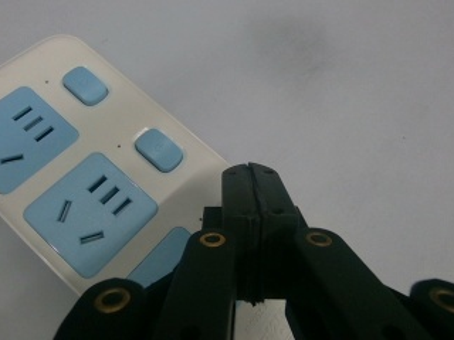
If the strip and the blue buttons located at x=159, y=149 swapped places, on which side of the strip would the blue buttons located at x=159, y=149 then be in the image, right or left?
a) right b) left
b)

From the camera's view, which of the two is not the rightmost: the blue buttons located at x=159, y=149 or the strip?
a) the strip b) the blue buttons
a)

